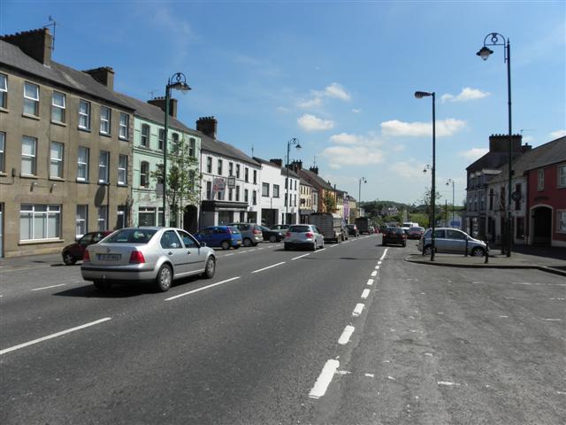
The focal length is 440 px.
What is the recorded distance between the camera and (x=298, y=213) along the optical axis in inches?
2862

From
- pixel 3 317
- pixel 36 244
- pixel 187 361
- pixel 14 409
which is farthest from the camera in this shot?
pixel 36 244

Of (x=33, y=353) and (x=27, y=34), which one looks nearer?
(x=33, y=353)

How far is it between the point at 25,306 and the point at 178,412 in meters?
6.20

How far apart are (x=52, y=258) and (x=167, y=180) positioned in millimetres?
10082

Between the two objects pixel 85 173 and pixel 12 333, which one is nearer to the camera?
pixel 12 333

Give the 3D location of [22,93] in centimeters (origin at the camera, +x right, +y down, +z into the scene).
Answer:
(-1284, -587, 2189)

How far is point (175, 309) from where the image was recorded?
27.2ft

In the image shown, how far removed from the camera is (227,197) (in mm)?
46156

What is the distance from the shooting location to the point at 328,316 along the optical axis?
25.8ft

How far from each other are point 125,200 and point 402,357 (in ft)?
89.3

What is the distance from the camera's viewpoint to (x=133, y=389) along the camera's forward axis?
14.1ft

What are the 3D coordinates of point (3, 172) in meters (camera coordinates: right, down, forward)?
(-13.12, -1.89, 20.81)

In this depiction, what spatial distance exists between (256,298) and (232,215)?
37.0 m

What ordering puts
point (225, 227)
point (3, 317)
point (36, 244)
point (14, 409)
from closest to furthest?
point (14, 409) < point (3, 317) < point (36, 244) < point (225, 227)

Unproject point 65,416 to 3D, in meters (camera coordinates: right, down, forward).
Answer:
(-1.81, 1.70, 3.69)

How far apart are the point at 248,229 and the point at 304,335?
85.5 ft

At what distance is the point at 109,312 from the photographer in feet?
26.2

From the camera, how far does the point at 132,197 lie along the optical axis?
101 feet

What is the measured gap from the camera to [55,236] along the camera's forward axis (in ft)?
79.0

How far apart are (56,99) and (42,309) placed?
19379 mm

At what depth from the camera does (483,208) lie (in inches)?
2085
